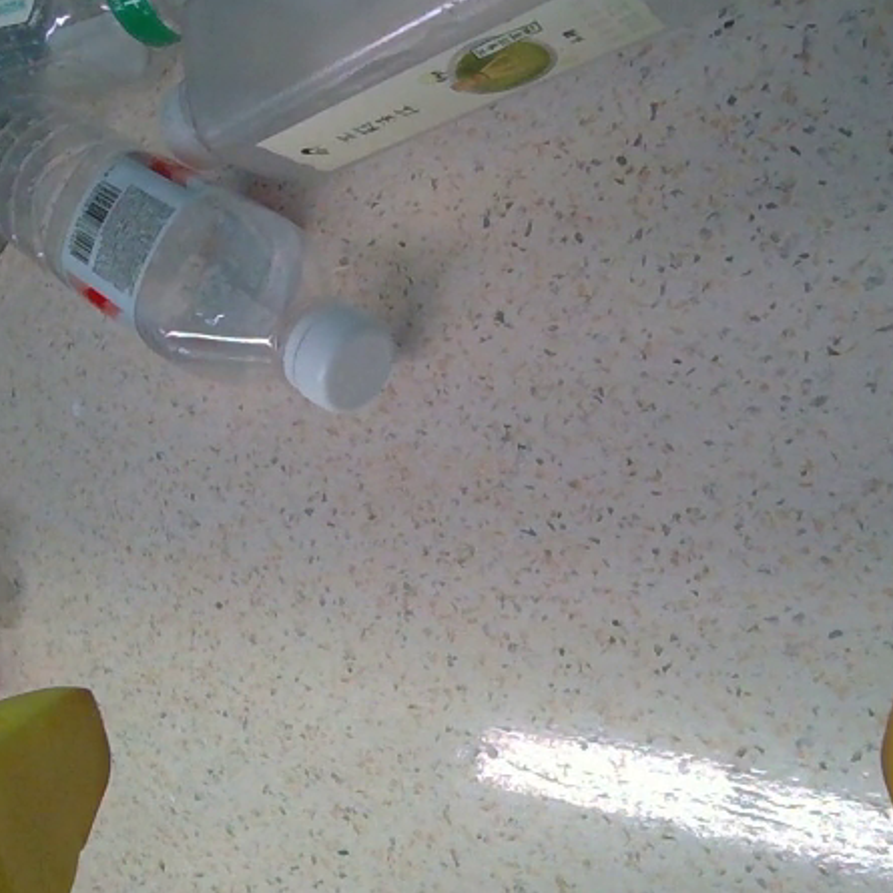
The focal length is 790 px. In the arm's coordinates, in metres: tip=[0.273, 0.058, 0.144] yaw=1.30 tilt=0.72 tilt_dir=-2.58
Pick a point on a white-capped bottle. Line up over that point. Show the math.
White-capped bottle: pixel (187, 277)
Going straight down, the gripper lands at: (771, 566)
Offset right in the picture ≈ -0.162 m
Offset up in the picture ≈ 0.086 m
Picture right, in the arm's axes = (cos(yaw), sin(yaw)) = (cos(1.30), sin(1.30)) = (0.267, 0.964)
Picture up, in the arm's axes = (-sin(yaw), cos(yaw)) = (-0.964, 0.267)
Move = offset right × picture right + offset up × picture up = -0.162 × (0.267, 0.964) + 0.086 × (-0.964, 0.267) = (-0.126, -0.133) m
New position = tip + move = (0.273, 0.058) + (-0.126, -0.133) = (0.147, -0.075) m
Distance to move = √((-0.126)² + (-0.133)²) = 0.183 m
Lined up to begin with (within 0.02 m)? 0.183 ≥ 0.02, so no
